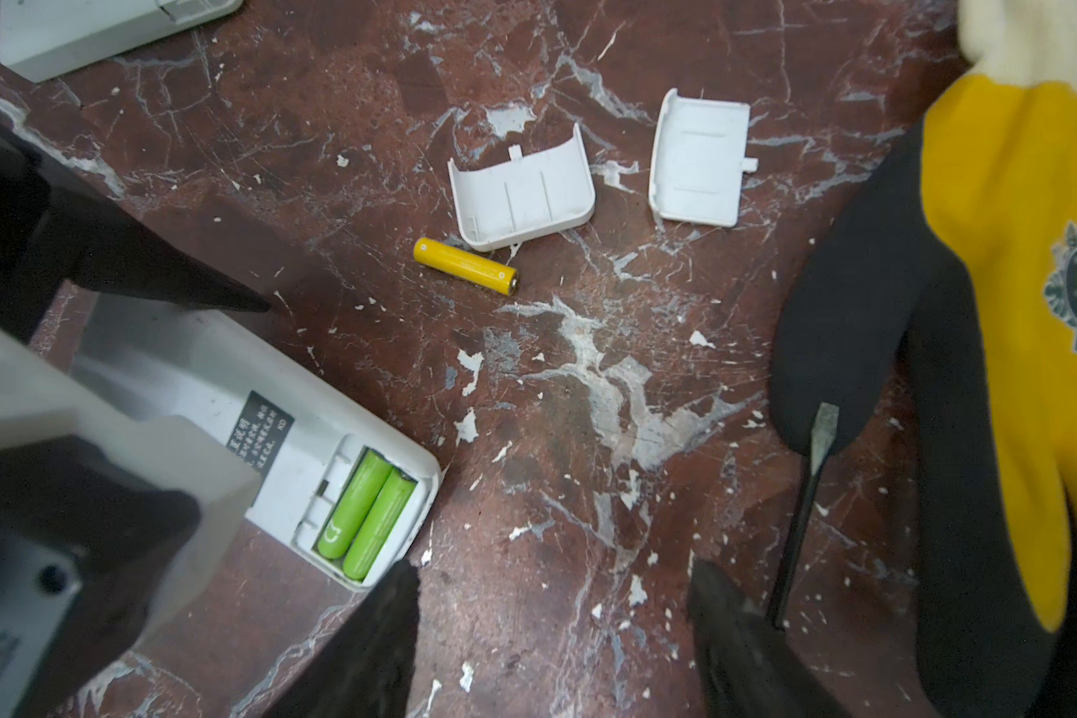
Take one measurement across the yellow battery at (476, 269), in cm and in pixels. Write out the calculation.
True size ≈ 4.5 cm
Opposite edges: (414, 246), (517, 285)
Size in the image = √((517 - 414)² + (285 - 246)²) = 110 px
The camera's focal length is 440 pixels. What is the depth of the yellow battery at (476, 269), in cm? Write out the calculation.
Depth = focal length · true size / size in the image = 440 · 4.5 / 110 = 18.0 cm
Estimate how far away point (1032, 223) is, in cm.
12.8
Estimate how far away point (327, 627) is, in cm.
16.9
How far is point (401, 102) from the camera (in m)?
0.203
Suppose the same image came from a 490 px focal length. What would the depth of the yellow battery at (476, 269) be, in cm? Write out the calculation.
Depth = focal length · true size / size in the image = 490 · 4.5 / 110 = 20.0 cm
